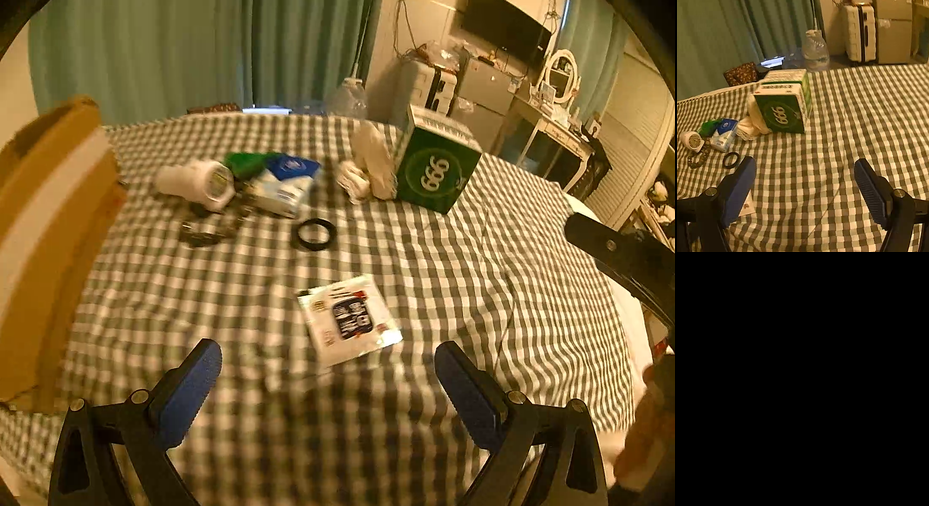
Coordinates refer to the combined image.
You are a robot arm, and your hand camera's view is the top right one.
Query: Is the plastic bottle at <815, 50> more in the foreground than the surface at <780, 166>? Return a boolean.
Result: False
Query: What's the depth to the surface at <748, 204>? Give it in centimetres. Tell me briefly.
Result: About 22.2cm from the camera.
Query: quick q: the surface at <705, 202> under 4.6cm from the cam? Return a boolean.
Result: False
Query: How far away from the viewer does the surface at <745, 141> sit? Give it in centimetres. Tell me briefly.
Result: Roughly 31.3cm.
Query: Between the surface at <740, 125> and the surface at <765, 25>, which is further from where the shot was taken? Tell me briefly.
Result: The surface at <765, 25>, I'd say.
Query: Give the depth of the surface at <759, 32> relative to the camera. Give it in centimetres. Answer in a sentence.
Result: It's 166.6cm away.
